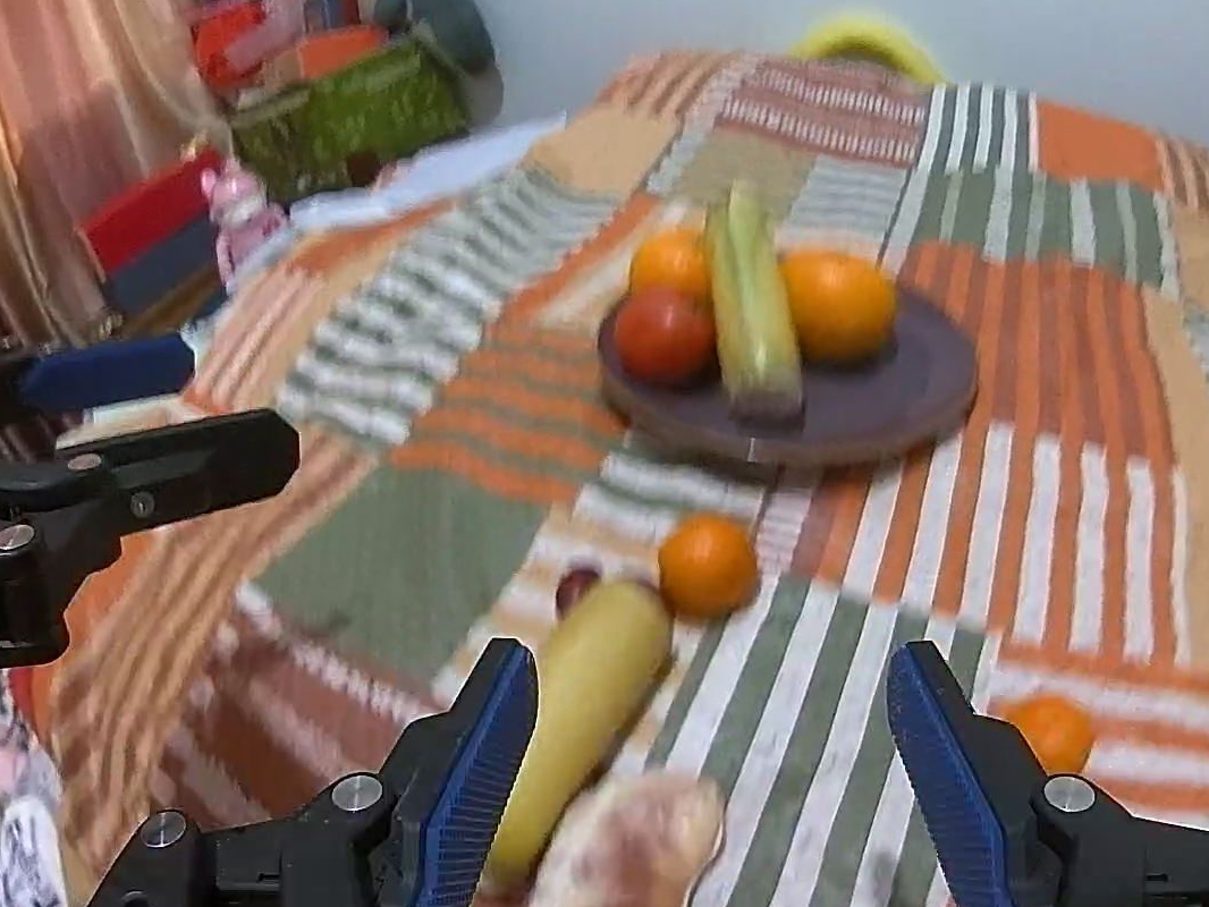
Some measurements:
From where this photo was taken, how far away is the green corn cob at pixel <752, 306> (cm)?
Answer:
28.8
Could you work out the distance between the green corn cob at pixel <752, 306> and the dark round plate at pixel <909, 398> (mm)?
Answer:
87
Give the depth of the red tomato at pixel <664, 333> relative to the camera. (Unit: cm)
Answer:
29.6
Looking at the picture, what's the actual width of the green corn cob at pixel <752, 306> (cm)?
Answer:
3.3
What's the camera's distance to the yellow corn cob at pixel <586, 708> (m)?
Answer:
0.197
